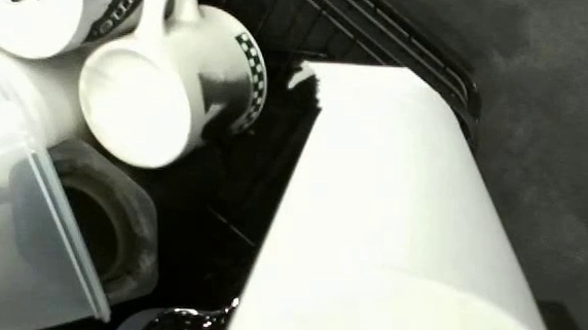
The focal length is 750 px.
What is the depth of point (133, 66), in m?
0.41
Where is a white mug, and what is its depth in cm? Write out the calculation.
Pixel: (175, 80)
Edge pixels: (120, 39), (226, 132)
Apparent span = sqrt((226 - 120)^2 + (132 - 39)^2) = 141 px
Real span: about 7.8 cm
Depth = focal length * real span / apparent span = 750 * 7.8 / 141 = 41.5 cm
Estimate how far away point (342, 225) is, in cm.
14.9
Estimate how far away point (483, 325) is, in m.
0.13
